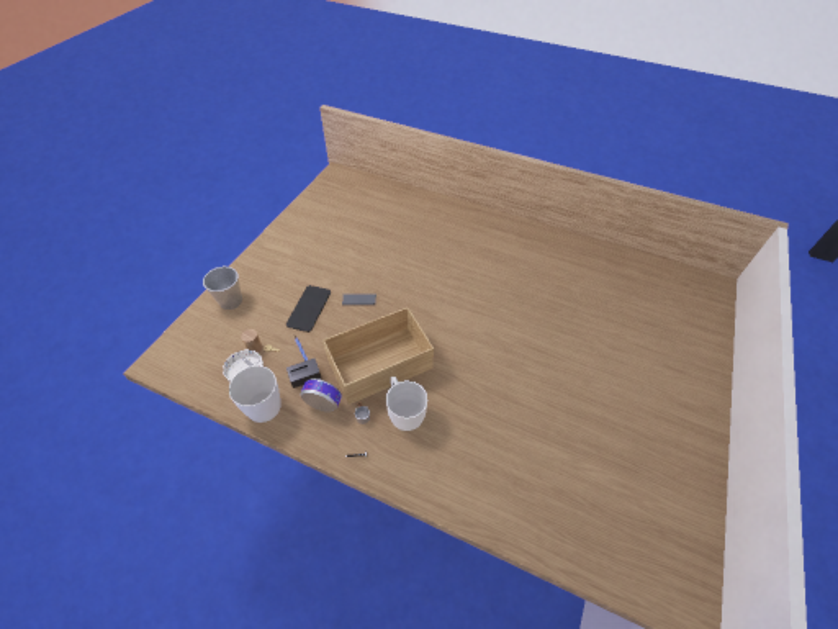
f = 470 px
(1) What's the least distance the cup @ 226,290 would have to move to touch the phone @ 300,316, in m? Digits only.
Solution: 0.14
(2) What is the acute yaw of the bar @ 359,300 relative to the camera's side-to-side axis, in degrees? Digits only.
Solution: 1
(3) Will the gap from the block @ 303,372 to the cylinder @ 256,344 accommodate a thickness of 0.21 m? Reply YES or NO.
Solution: NO
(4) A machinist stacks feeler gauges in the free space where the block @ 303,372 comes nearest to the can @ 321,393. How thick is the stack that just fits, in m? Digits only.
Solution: 0.03
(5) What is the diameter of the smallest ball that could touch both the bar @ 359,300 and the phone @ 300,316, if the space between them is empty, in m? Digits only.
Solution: 0.03
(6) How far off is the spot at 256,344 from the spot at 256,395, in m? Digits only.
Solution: 0.13
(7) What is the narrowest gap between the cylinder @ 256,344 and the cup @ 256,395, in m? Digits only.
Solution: 0.11
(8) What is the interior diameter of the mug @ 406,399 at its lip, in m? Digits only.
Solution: 0.08
